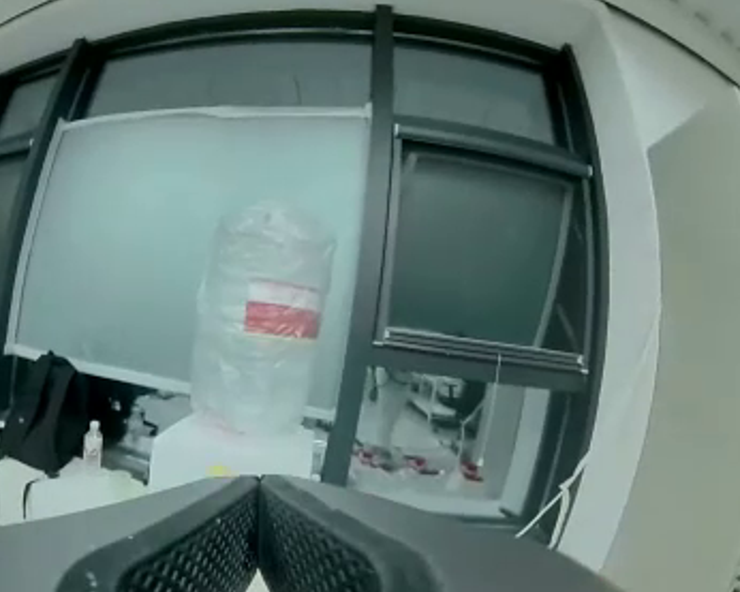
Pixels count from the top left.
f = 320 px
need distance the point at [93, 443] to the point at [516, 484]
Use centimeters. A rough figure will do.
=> That's roughly 180cm.
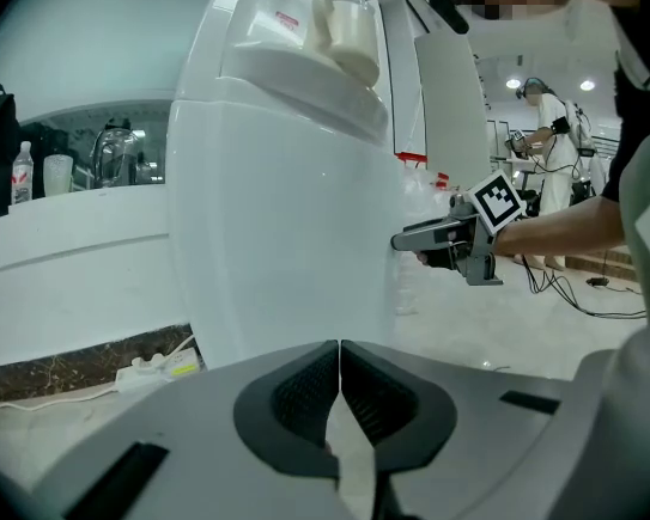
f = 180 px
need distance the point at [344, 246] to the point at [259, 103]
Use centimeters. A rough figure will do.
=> That's roughly 16cm.
